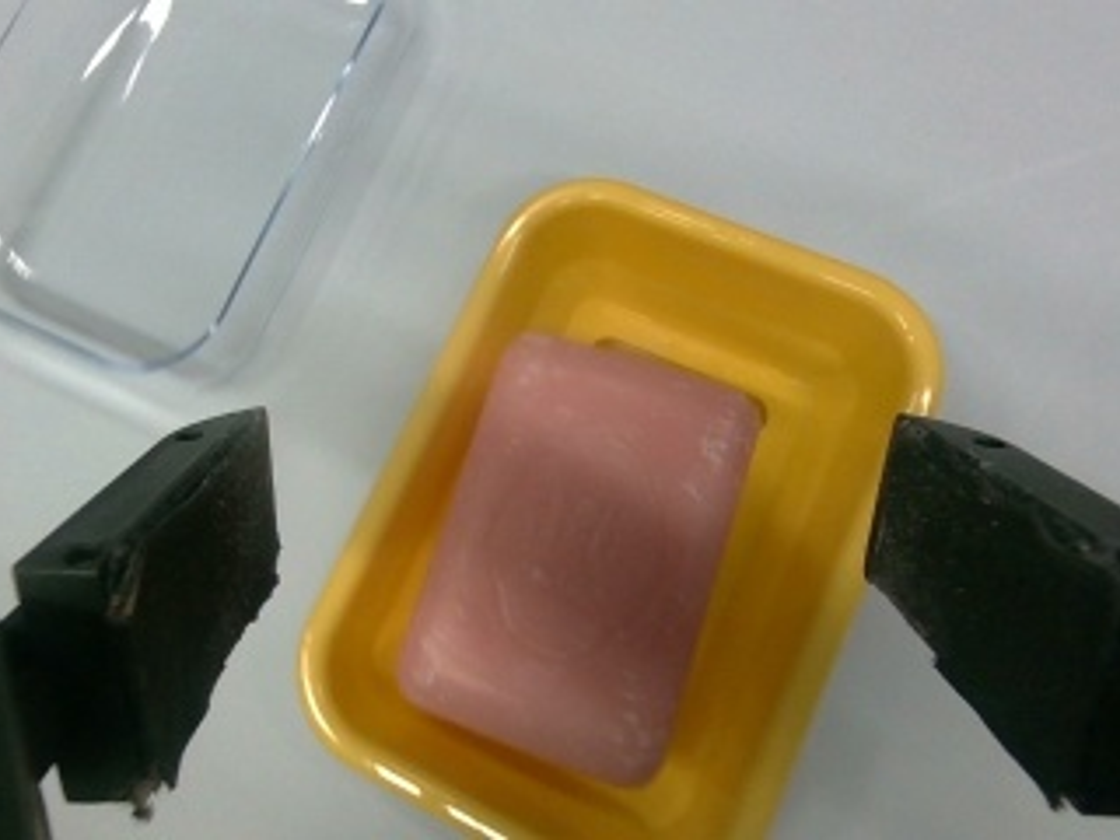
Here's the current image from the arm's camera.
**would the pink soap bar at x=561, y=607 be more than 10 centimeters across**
No.

